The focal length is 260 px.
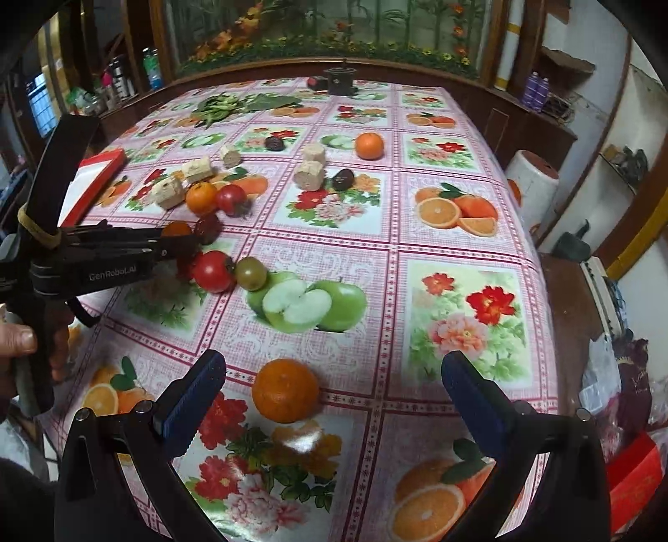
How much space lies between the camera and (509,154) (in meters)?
1.019

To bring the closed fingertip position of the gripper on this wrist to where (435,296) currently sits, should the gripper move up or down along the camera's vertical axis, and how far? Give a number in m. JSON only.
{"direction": "up", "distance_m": 0.023}

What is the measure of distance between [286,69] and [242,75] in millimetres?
248

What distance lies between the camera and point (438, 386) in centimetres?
13.9

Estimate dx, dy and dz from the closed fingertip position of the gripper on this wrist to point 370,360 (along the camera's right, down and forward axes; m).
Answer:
(0.023, 0.015, 0.025)

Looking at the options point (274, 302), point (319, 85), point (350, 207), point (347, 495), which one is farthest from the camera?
point (319, 85)

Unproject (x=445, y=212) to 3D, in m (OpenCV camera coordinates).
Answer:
(0.109, -0.063, 0.223)

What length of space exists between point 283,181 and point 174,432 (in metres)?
0.257

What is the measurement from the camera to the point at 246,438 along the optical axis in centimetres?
12.7

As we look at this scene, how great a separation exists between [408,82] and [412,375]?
1337 millimetres

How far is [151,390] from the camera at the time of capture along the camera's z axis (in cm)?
13.8

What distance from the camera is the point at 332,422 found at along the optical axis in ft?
0.436

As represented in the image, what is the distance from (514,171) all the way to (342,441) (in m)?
1.291

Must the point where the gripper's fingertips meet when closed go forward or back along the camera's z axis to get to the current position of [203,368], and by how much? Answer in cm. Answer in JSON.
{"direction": "back", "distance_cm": 4.1}

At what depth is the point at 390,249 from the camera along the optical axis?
205mm

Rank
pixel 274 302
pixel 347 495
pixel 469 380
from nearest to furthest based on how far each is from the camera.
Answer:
pixel 469 380, pixel 347 495, pixel 274 302

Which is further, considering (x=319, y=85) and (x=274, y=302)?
(x=319, y=85)

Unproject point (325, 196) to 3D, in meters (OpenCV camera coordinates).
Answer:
(-0.006, -0.081, 0.248)

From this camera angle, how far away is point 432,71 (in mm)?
877

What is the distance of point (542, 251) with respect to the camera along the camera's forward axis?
0.997 metres

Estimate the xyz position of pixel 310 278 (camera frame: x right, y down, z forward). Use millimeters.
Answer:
(-16, 0, 194)

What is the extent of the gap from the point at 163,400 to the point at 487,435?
0.108m

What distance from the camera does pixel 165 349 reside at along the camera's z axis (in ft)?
0.518

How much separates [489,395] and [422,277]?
12.5 centimetres

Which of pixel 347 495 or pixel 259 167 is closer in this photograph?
pixel 347 495

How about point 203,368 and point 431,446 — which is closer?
point 203,368

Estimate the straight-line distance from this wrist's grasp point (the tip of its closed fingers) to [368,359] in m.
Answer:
0.037
